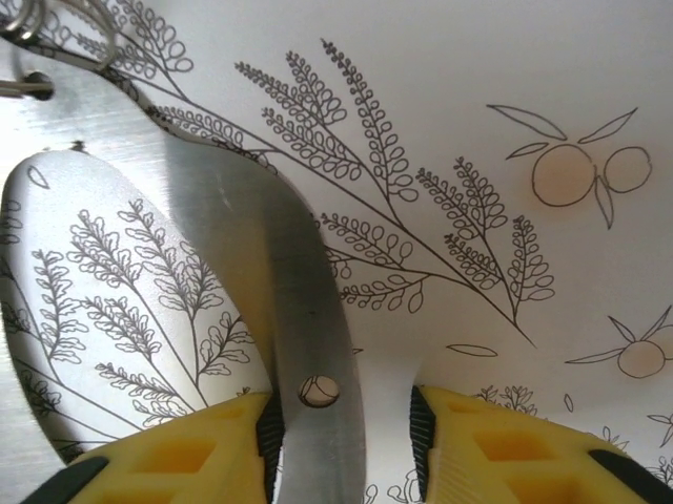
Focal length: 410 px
The distance between the lens and point (280, 335) is 8 centimeters.
The 3D distance between point (280, 335) and point (367, 111) comes to 5 centimeters.
Comparing the small rivet at (318, 392) with point (367, 111), the nearer to the camera is point (367, 111).
The distance from the camera to point (462, 386) is 9 centimeters.
